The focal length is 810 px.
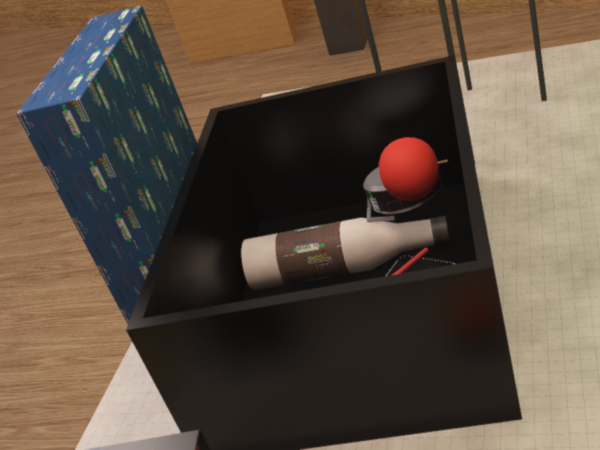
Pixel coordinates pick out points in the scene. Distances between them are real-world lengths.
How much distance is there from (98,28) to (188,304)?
29.2 cm

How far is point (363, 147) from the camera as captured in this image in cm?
99.5

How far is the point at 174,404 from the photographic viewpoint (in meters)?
0.71

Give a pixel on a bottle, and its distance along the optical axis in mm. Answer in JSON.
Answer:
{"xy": [334, 249], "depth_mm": 890}

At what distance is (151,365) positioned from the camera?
69.0cm

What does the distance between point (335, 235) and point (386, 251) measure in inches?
2.32

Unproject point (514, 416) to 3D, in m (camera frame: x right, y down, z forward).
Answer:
(0.185, 0.165, 0.691)

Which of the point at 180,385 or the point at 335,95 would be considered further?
the point at 335,95

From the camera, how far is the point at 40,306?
90.13 inches

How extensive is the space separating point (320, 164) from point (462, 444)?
1.423ft

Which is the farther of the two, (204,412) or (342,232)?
(342,232)

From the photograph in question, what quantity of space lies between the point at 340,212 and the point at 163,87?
0.29m

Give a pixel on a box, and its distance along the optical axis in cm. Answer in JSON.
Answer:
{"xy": [113, 145], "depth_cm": 71.3}

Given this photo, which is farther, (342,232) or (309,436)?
(342,232)

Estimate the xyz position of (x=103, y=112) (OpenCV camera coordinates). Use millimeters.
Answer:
(-169, -96, 705)

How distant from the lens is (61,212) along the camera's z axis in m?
2.74

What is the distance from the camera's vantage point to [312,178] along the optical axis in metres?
1.03

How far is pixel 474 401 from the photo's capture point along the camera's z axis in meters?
0.68

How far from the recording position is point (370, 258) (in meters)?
0.89
